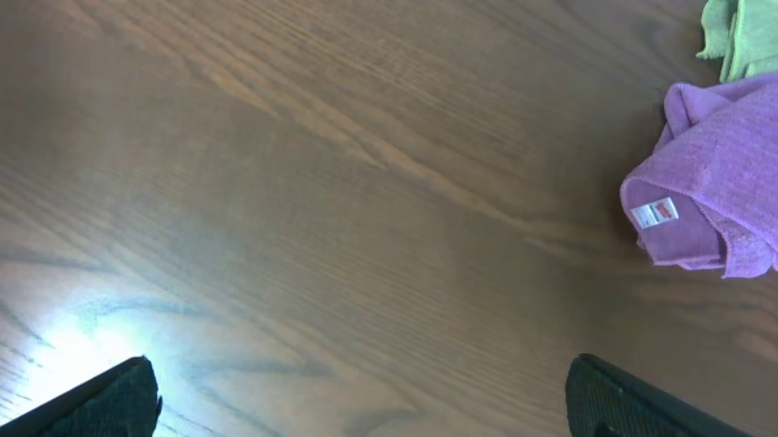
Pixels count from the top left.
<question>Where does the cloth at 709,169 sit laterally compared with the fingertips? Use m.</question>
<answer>The TCP must translate sideways to align with the cloth at 709,169, by 0.296 m to the right.</answer>
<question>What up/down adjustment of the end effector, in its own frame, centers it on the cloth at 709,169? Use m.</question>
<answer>The TCP, moving up or down in the gripper's own frame to center on the cloth at 709,169, needs to go 0.026 m down.</answer>
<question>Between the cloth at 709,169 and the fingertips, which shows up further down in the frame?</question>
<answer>In the frame, the fingertips appear further down.</answer>
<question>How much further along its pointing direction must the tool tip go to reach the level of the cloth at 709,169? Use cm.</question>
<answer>Along where the gripper points, the separation between its tips and the cloth at 709,169 is 27.5 cm.</answer>
